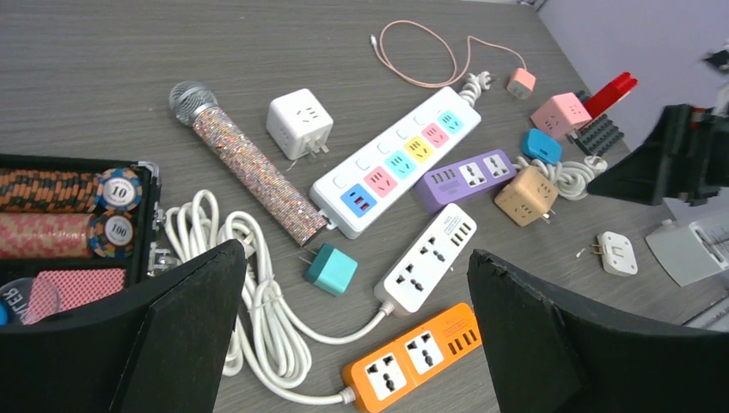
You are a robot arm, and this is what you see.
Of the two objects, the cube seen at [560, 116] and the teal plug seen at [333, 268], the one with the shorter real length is the teal plug.
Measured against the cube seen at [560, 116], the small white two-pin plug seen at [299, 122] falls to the left in the image.
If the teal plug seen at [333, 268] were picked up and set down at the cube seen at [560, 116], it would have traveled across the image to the right.
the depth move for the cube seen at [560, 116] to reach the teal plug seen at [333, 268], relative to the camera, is closer
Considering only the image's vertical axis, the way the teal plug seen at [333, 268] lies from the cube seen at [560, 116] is down.
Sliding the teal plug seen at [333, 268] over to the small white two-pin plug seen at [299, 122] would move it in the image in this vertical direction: up.
